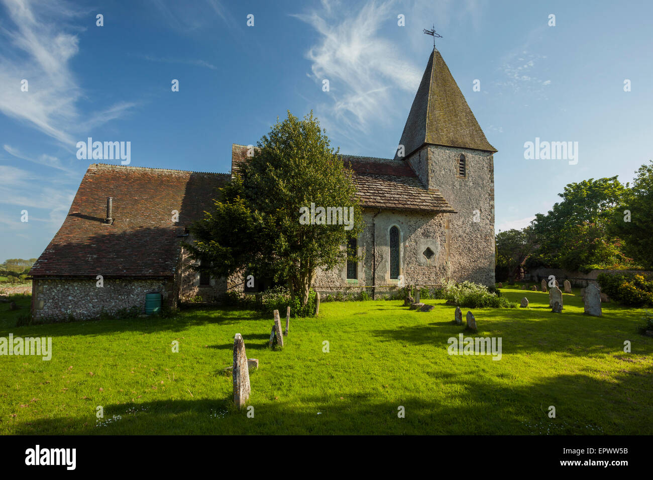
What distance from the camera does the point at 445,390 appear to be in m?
6.54

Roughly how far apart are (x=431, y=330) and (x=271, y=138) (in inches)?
456

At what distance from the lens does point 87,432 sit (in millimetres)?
4914

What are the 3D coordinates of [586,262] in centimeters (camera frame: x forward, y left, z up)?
(3117, -2675, -230)

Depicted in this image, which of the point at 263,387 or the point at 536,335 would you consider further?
the point at 536,335

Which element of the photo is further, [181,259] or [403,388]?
[181,259]

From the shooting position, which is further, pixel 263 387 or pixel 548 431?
pixel 263 387

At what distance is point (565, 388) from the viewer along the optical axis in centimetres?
670

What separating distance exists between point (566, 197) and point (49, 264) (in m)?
54.4

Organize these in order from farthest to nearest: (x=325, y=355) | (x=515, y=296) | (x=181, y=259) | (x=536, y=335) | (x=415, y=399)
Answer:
(x=515, y=296)
(x=181, y=259)
(x=536, y=335)
(x=325, y=355)
(x=415, y=399)

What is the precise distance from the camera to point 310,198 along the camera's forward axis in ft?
45.1

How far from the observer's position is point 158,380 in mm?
7059

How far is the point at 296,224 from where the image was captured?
44.0ft

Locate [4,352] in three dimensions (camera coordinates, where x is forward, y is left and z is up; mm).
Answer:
(9617, 10215, -3580)

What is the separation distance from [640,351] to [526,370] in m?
5.03

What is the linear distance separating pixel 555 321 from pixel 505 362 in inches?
274

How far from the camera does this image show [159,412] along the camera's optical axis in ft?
18.2

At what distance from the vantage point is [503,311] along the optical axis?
15.3 meters

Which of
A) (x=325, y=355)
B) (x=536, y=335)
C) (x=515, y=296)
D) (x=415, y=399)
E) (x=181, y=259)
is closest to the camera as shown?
(x=415, y=399)

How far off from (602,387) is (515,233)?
37.4 metres

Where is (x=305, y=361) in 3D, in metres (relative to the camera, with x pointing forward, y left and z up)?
(8.38, 0.59, -3.36)

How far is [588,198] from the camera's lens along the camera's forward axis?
40.0 metres
